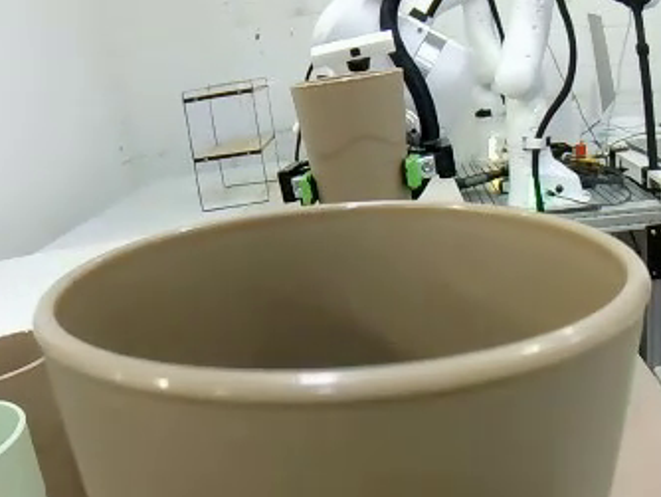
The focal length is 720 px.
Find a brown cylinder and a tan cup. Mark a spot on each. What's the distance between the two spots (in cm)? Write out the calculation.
Brown cylinder: at (349, 115), depth ≈ 48.7 cm
Tan cup: at (319, 402), depth ≈ 6.5 cm
Gap in the image plane ≈ 17.8 cm
Depth gap = 48.7 − 6.5 = 42.2 cm
Straight-line distance = √(gap in the image plane² + depth gap²) = √(17.8² + 42.2²) = 45.8 cm
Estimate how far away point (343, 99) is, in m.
0.482
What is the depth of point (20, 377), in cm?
40.8
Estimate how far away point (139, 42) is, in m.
3.295
